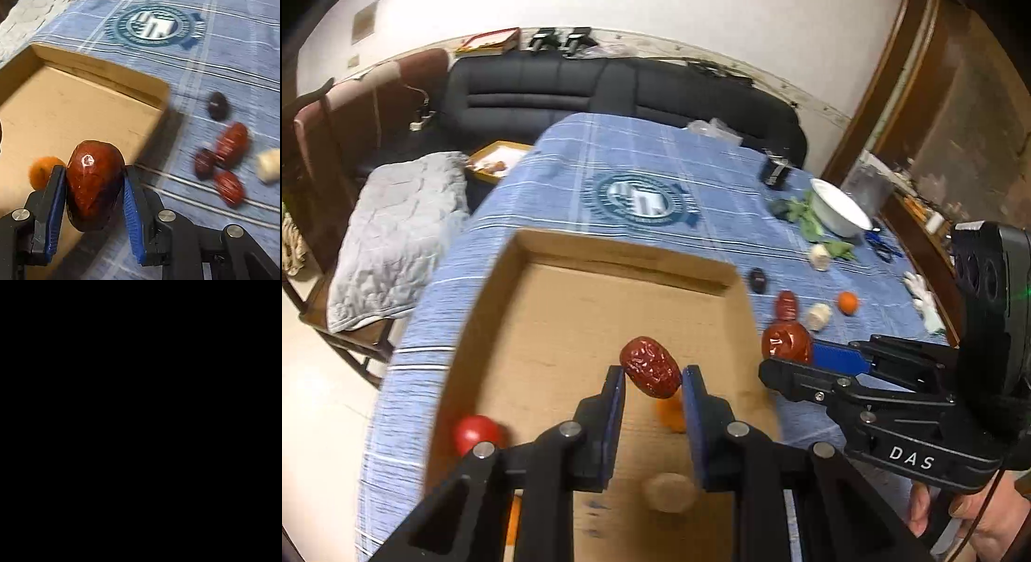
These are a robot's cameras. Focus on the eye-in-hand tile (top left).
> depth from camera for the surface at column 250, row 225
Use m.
Depth: 0.171 m.
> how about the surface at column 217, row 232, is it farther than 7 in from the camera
No
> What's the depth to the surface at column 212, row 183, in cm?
Estimated at 19.4 cm.
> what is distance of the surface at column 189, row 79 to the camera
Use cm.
25.5 cm.
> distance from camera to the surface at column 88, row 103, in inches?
Maybe 9.6 in.
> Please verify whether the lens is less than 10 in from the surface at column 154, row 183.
Yes
